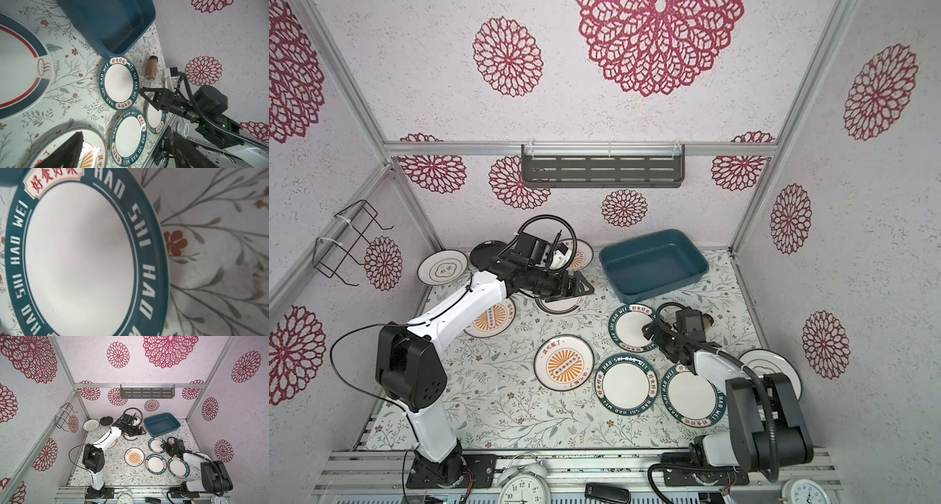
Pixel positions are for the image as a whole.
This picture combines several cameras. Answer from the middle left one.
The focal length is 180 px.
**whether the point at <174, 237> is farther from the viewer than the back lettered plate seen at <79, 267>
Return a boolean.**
False

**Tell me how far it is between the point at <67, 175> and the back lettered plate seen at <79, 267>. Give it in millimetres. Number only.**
76

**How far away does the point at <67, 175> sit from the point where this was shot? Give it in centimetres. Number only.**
14.2

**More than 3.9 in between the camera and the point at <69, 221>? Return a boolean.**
True

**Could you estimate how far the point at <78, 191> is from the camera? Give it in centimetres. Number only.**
14.5

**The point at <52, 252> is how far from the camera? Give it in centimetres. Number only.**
17.2

